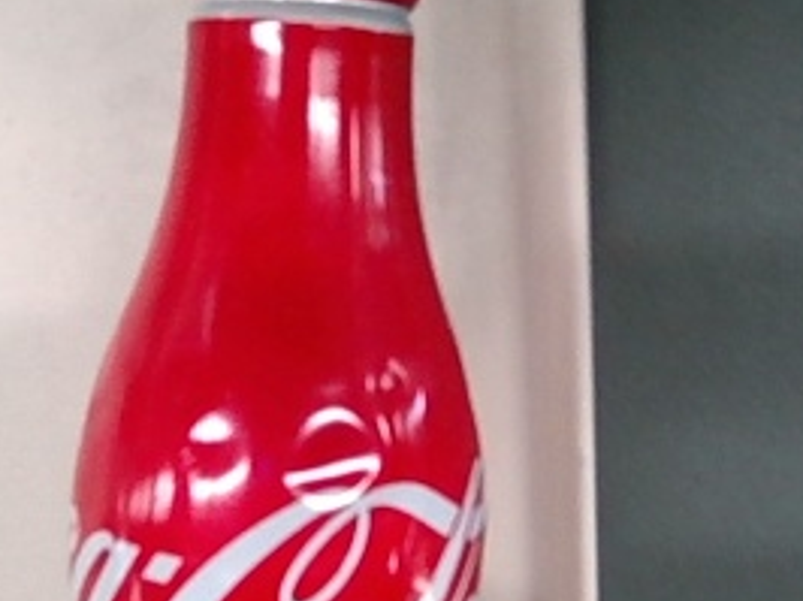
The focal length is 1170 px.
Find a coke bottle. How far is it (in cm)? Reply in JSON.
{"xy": [282, 460], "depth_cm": 11.5}
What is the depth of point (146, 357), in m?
0.123
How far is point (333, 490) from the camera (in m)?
0.116
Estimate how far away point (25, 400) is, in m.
0.212
